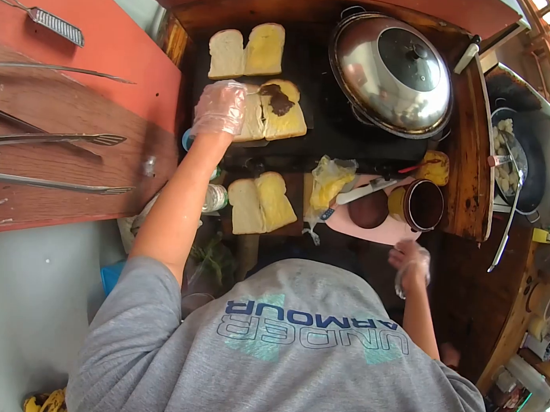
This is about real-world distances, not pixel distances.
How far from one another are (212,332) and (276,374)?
8.5cm

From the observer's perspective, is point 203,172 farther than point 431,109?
No

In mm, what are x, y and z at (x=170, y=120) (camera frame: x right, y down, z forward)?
(-270, -224, 563)

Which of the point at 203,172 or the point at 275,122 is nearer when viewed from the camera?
the point at 203,172

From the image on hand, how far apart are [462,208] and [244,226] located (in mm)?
615

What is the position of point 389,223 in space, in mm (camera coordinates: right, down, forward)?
(342, 52, 667)

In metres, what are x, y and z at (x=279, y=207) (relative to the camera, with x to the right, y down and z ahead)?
(0.013, 0.003, 0.669)

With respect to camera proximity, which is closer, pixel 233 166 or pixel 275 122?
pixel 275 122

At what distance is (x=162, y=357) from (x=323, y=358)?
0.526ft

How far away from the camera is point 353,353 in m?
0.221

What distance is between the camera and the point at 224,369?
0.188 meters

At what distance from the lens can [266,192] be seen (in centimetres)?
66.5

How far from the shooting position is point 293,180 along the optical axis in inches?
26.66

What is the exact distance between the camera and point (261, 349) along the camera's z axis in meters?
0.216

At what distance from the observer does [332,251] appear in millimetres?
1375

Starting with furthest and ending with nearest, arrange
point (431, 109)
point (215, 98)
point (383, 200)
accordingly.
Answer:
point (383, 200)
point (431, 109)
point (215, 98)

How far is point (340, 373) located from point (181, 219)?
30.9 centimetres

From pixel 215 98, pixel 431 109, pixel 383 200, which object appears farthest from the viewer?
pixel 383 200

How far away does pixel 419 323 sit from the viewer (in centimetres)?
40.2

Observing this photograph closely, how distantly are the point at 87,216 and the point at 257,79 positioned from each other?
51.7 centimetres

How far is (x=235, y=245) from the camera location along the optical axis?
1.164 meters

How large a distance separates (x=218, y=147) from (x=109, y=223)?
1.137ft

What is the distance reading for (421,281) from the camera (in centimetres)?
44.8
